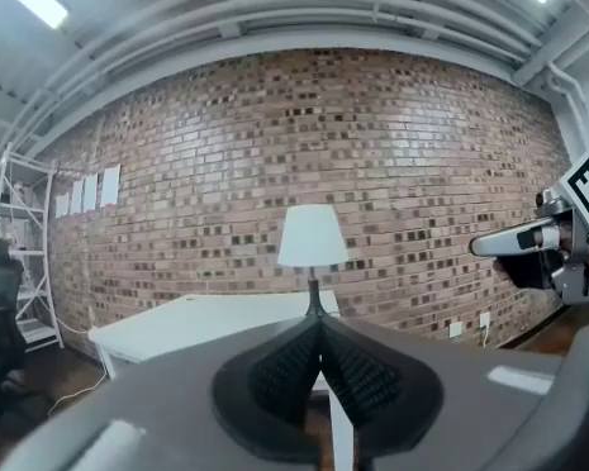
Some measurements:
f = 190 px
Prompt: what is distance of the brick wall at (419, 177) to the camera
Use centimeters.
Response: 92.2 centimeters

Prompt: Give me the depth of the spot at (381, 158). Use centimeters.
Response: 94.6 centimeters

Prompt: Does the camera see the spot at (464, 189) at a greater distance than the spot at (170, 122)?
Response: no

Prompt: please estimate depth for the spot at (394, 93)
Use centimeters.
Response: 94.9 centimeters

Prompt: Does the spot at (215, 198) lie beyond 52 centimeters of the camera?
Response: yes

